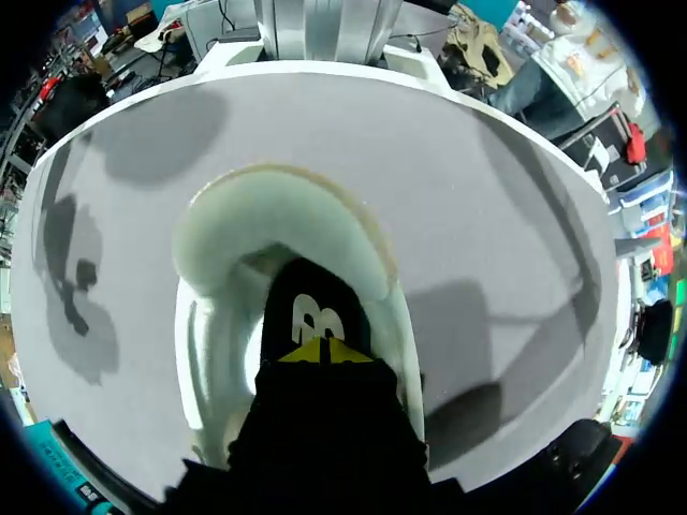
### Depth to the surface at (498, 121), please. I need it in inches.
That's 8.3 in.

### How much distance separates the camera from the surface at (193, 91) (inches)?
I'd estimate 6.8 in.

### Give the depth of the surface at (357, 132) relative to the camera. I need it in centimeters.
Estimated at 17.5 cm.

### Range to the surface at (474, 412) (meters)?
It's about 0.140 m away.

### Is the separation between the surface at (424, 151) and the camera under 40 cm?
Yes

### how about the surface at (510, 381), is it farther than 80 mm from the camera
Yes

